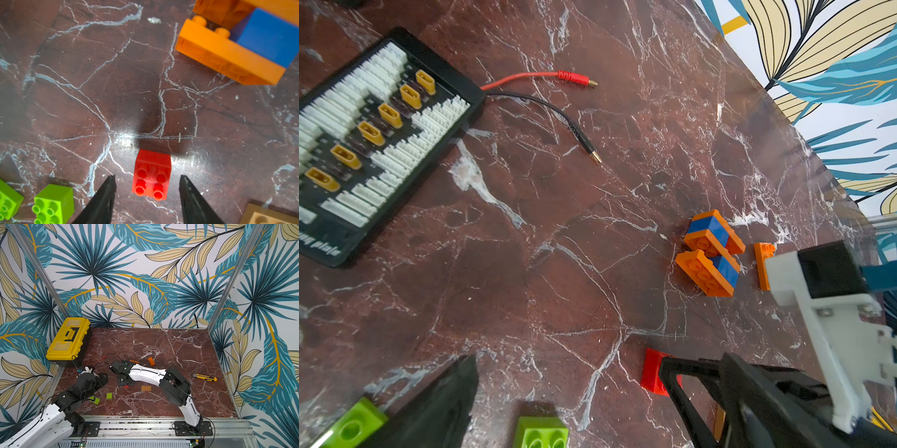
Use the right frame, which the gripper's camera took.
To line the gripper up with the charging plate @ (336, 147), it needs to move 146 millimeters to the left.
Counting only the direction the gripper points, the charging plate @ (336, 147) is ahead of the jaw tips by 81 millimeters.
